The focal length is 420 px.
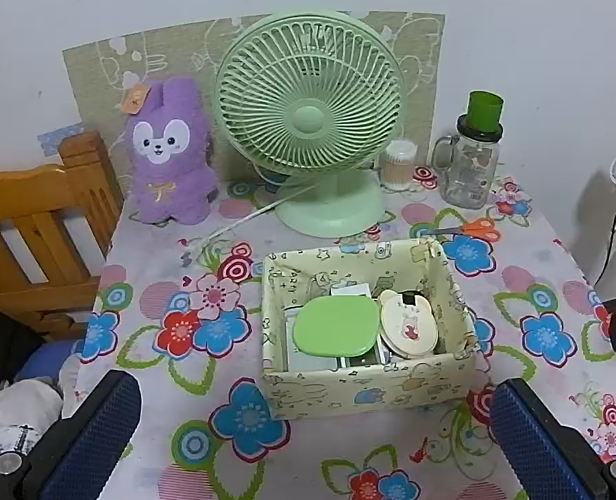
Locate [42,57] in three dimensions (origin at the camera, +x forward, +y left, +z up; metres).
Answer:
(0.511, 0.414, 0.301)

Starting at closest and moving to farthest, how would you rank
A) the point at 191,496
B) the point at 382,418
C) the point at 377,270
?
the point at 191,496 < the point at 382,418 < the point at 377,270

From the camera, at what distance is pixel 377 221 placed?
63.1 centimetres

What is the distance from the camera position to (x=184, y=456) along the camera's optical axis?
0.380 m

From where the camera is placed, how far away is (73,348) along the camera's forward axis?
83.3 cm

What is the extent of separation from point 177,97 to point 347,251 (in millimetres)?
345

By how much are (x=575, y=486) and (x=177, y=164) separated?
0.600m

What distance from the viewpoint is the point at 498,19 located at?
569 millimetres

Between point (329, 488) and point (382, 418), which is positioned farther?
point (382, 418)

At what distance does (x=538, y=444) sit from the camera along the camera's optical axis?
0.077m

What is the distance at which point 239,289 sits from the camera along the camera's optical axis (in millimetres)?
544

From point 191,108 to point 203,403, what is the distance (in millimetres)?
406

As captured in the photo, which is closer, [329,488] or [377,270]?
[329,488]

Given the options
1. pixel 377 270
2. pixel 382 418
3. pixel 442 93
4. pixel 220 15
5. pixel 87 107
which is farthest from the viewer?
pixel 442 93

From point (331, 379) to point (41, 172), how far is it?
1.920ft

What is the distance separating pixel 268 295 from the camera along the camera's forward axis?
0.410m

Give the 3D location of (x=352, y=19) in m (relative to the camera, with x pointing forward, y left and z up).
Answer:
(0.382, -0.045, 0.235)

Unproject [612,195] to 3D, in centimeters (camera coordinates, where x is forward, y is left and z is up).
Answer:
(87.3, -78.3, 14.3)

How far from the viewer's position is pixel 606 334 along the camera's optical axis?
1.493 ft

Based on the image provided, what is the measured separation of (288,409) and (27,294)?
29.00 inches

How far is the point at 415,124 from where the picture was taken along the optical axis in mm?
696

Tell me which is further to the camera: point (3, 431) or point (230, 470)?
point (3, 431)

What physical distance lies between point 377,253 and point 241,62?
25.3 cm
